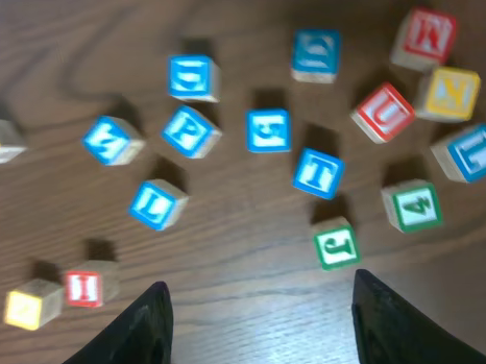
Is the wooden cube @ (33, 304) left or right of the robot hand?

left

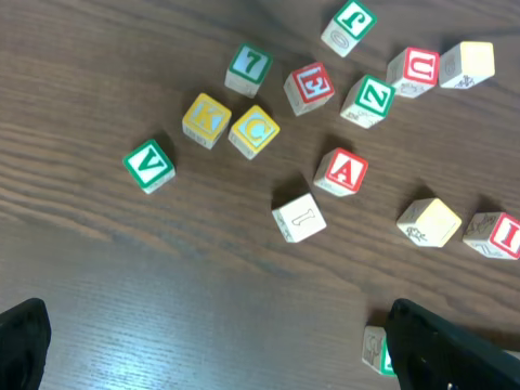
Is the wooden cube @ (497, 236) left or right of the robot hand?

right

